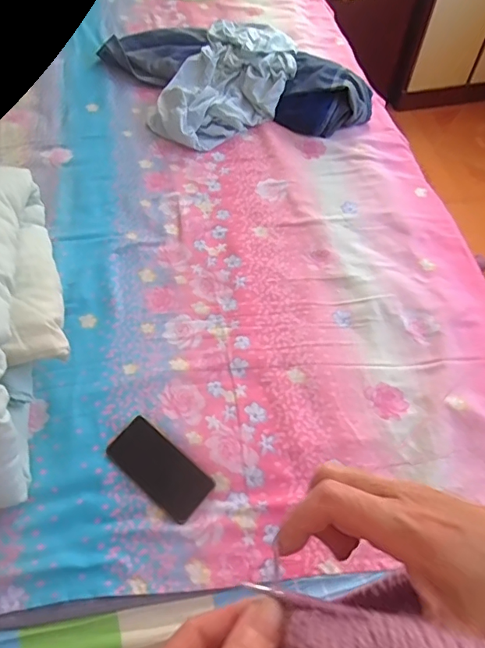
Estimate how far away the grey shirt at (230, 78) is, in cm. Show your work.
Edges: (261, 24), (195, 150)
Actual span across the line of sight ≈ 34.8 cm
Span in the image = sqrt((261 - 195)^2 + (150 - 24)^2) = 142 px
Focal length ≈ 490 px
Distance = focal length * actual span / span in the image = 490 * 34.8 / 142 = 120.1 cm
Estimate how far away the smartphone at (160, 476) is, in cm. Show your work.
Edges: (119, 433), (199, 505)
Actual span across the line of sight ≈ 16.2 cm
Span in the image = sqrt((199 - 119)^2 + (505 - 433)^2) = 108 px
Distance = focal length * actual span / span in the image = 490 * 16.2 / 108 = 73.5 cm
